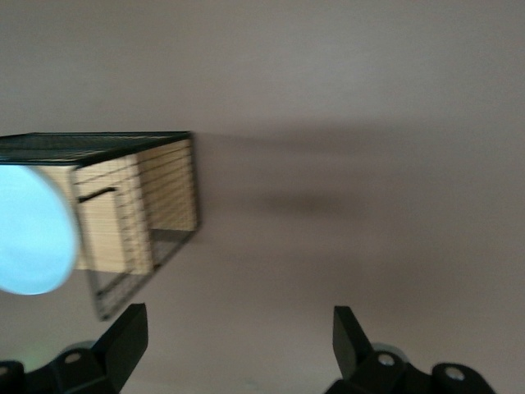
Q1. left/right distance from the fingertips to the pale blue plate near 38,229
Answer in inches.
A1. 10.0 in left.

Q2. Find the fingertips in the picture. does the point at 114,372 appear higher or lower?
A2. Lower.

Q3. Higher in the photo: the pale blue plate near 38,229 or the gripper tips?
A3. The pale blue plate near 38,229.

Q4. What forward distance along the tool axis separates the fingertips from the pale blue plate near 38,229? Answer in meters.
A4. 0.211 m.

